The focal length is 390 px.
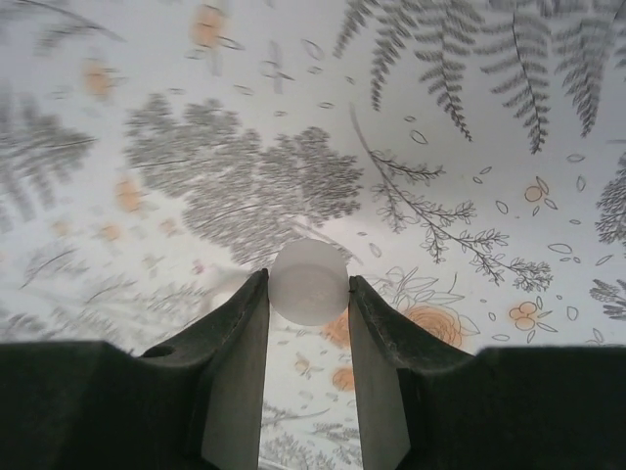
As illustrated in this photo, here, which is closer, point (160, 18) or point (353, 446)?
point (160, 18)

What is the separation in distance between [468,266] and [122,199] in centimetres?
18.5

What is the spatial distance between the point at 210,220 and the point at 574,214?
177 millimetres

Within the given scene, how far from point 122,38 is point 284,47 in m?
0.075

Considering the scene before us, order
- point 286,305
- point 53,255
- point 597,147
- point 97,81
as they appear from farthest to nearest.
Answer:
point 53,255 > point 97,81 > point 597,147 > point 286,305

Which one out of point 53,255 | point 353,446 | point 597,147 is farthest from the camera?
point 353,446

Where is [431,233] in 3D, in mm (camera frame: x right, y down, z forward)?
(58, 0, 189)

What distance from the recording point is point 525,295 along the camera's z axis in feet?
0.641

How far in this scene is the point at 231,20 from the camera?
0.537 feet

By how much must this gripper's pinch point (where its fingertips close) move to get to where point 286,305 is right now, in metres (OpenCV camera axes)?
(-0.009, 0.008, -0.007)

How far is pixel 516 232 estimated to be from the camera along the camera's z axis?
183 mm

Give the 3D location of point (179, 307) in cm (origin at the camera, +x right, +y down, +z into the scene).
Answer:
(-8.2, 4.5, 23.2)

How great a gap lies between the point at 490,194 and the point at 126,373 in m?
0.173

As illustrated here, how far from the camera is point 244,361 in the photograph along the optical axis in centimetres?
9.1

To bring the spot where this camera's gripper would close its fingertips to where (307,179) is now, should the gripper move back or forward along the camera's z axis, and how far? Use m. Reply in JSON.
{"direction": "forward", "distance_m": 0.038}

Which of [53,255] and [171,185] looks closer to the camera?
[171,185]

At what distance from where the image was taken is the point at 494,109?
0.163m

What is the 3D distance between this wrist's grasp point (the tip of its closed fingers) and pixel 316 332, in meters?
0.084

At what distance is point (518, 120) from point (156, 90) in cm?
16.4

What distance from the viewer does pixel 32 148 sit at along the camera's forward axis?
0.666ft

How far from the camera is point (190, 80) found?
0.177 metres

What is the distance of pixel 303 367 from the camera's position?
23.7cm

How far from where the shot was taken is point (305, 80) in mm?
169

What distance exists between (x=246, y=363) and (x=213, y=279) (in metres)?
0.131

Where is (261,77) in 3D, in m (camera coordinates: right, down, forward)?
(-0.024, -0.070, 0.172)

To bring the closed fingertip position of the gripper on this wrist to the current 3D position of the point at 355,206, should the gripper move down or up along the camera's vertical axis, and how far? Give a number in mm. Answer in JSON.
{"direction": "up", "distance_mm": 33}

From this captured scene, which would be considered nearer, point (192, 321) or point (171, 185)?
point (171, 185)
